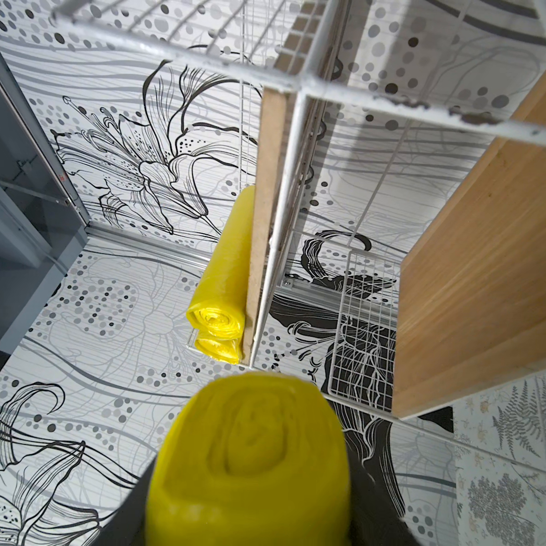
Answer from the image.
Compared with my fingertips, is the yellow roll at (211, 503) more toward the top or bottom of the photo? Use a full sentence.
The yellow roll at (211, 503) is nearer the bottom of the photo than the fingertips.
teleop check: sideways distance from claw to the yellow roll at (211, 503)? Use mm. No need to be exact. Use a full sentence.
For the fingers to line up with the yellow roll at (211, 503), the hand should shift 9mm to the left.
